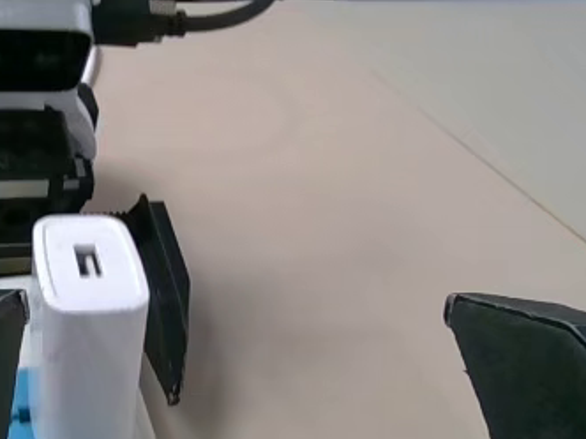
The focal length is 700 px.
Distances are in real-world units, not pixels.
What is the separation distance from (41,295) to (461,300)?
85 millimetres

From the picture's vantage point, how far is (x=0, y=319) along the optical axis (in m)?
0.087

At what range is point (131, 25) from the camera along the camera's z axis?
8.56 inches

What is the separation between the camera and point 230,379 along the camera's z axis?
235 millimetres

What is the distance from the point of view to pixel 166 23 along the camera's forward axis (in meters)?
0.221

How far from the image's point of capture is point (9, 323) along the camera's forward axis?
9.1 cm

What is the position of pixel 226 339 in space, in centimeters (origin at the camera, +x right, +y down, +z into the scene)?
(-2.4, 4.4, 25.3)

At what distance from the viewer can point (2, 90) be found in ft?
0.684

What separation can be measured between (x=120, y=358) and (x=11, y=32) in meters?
0.095

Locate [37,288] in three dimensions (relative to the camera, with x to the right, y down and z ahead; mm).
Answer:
(-56, 15, 148)

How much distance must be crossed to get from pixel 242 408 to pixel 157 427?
0.028 metres

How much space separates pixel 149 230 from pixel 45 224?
70 mm

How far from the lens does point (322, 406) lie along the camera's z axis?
0.229 metres

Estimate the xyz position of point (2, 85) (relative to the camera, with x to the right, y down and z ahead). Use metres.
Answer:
(-0.088, -0.041, 0.204)

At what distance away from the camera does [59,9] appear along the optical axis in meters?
0.184

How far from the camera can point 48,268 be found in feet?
0.484
